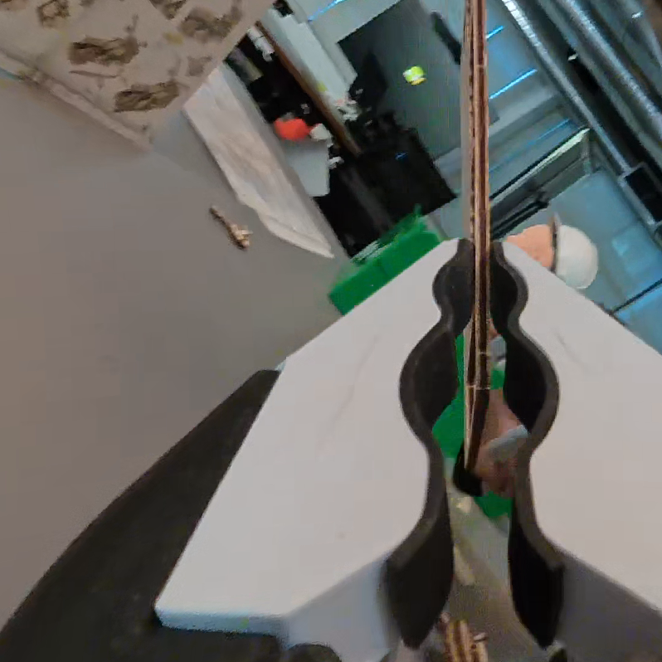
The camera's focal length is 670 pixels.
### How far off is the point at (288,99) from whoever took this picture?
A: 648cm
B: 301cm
B: 301cm

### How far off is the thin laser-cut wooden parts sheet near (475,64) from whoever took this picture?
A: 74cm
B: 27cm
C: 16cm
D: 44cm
C: 16cm

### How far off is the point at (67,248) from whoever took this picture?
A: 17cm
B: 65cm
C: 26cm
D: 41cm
C: 26cm

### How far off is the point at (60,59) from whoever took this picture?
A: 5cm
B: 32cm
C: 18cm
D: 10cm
B: 32cm

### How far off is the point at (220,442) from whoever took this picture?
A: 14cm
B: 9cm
B: 9cm

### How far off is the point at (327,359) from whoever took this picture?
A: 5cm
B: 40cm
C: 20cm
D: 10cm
D: 10cm

